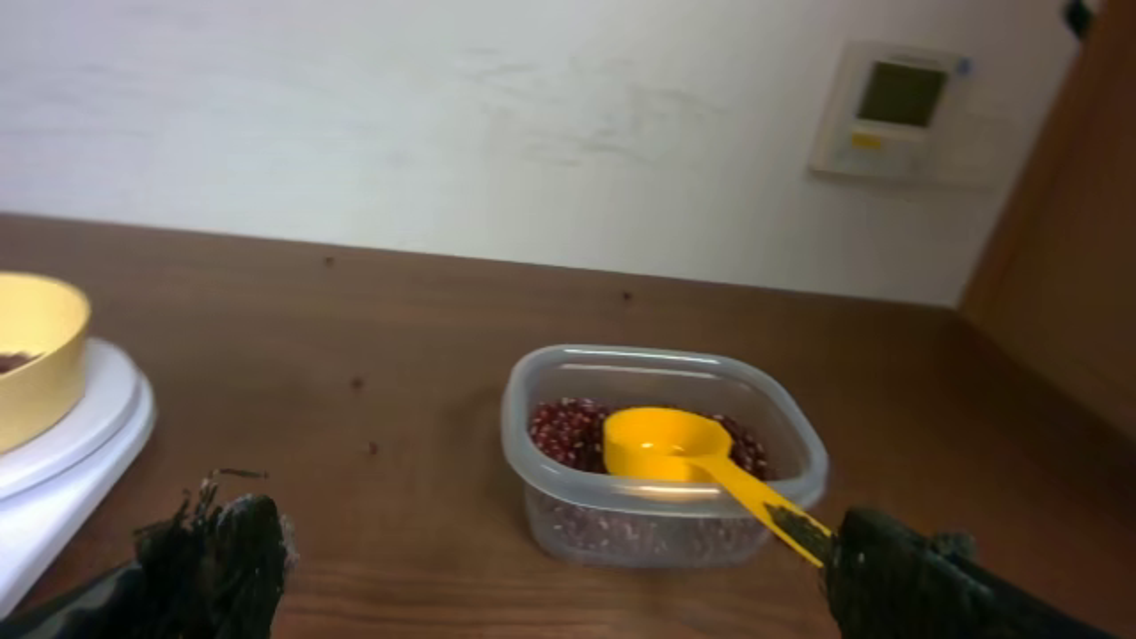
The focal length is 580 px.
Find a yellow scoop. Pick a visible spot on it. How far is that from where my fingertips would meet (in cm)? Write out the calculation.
Where the fingertips would meet: pixel (561, 530), depth ≈ 9.5 cm
Yellow scoop: pixel (648, 428), depth ≈ 31.9 cm
Ahead = object depth - fingertip depth = 31.9 - 9.5 = 22.4 cm
Right of the fingertips ≈ 4.8 cm
Down from the fingertips ≈ 2.6 cm
Straight-line distance = √(ahead² + right² + down²) = √(22.4² + 4.8² + 2.6²) = 23.1 cm
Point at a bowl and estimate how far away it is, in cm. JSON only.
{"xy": [45, 309], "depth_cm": 30.8}
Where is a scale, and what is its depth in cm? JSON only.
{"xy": [61, 471], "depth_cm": 27.0}
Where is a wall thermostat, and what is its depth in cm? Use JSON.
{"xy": [893, 103], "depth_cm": 57.0}
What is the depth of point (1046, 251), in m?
0.590
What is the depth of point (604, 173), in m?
0.588
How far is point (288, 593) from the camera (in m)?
0.262
